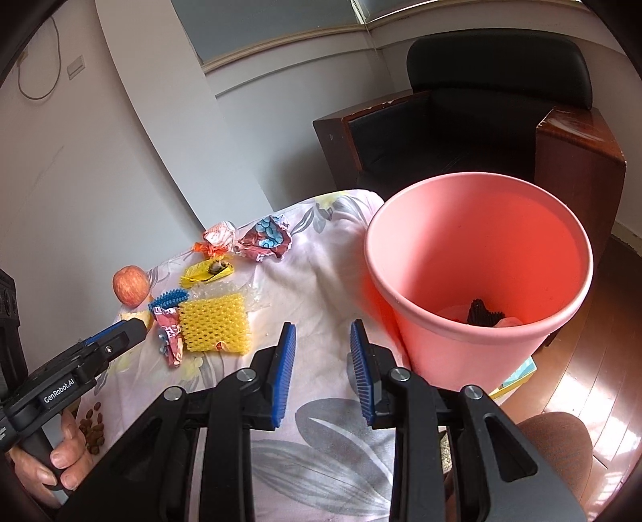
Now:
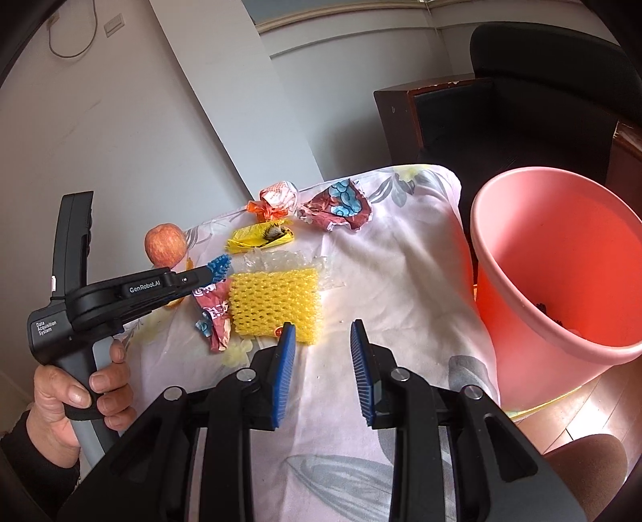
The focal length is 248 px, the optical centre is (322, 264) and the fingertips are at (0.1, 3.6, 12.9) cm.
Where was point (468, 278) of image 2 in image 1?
[367, 288]
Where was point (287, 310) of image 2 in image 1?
[223, 328]
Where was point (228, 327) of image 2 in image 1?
[180, 345]
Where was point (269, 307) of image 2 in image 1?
[210, 327]
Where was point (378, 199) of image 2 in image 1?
[302, 228]
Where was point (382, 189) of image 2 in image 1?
[305, 219]
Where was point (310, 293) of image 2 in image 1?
[238, 313]
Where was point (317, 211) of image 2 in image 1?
[248, 246]
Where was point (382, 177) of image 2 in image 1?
[304, 208]
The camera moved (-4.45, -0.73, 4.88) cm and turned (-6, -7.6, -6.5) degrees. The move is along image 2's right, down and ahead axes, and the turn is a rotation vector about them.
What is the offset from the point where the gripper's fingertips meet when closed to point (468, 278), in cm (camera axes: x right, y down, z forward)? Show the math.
Same point in image 1: (367, 288)
Lens distortion: too large to triangulate
Depth ≈ 16.6 cm
Right of the camera ≈ 11.2 cm
Down from the camera ≈ 1.1 cm
From the fingertips = (right, down, depth) − fingertips = (11.2, 1.1, 16.6) − (0.1, 3.6, 12.9) = (11.1, -2.5, 3.7) cm
Between the fingers? no
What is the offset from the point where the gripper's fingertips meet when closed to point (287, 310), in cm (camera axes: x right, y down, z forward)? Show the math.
Same point in image 1: (223, 328)
Lens distortion: too large to triangulate
Depth ≈ 19.2 cm
Right of the camera = (x − centre x) × depth / focal length = (287 − 322) × 19.2 / 248 = -2.7 cm
Down from the camera = (y − centre y) × depth / focal length = (310 − 264) × 19.2 / 248 = 3.6 cm
From the fingertips = (right, down, depth) − fingertips = (-2.7, 3.6, 19.2) − (0.1, 3.6, 12.9) = (-2.8, 0.0, 6.3) cm
Between the fingers? no
